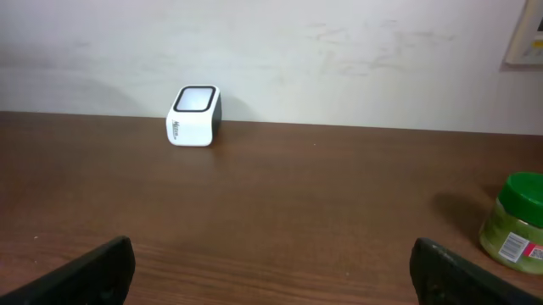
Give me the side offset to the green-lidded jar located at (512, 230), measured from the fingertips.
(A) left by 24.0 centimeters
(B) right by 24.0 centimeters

(B)

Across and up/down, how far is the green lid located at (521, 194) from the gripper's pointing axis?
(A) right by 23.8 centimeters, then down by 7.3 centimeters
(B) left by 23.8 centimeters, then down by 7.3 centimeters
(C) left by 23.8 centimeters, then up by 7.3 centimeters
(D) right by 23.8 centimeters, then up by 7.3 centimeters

(A)

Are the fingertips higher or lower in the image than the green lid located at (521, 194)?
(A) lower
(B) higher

(A)

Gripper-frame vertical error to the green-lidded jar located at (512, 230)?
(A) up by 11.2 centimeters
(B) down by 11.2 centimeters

(B)

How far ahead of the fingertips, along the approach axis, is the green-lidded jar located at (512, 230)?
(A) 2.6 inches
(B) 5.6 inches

(B)

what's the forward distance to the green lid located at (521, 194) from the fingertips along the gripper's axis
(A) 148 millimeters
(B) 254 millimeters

(A)

